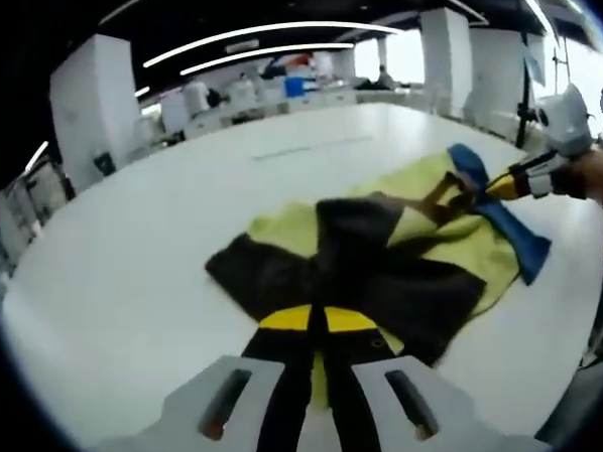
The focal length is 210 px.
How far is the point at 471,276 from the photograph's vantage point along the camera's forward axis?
124mm

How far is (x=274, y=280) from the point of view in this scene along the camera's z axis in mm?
149

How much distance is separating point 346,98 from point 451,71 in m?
2.544

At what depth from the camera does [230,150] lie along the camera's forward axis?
1.770 ft

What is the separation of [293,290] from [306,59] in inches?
267.87

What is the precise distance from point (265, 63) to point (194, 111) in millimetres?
3036

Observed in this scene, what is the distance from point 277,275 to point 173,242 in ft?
0.579

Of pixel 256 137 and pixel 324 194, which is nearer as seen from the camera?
pixel 324 194

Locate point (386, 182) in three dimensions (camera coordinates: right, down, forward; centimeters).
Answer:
(10.6, -5.4, 25.0)

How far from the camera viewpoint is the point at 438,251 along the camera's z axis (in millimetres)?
164

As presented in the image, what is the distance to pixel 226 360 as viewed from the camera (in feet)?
0.208

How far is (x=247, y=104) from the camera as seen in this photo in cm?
196.0

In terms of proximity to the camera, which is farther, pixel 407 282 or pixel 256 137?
pixel 256 137

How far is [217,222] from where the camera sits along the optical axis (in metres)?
0.263

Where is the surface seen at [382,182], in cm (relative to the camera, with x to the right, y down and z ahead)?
(10.1, -5.4, 25.1)

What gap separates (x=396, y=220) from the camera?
152mm

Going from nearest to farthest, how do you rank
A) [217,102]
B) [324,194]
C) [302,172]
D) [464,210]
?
[464,210] < [324,194] < [302,172] < [217,102]

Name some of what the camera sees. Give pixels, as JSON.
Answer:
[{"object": "white table", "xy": [126, 272]}]
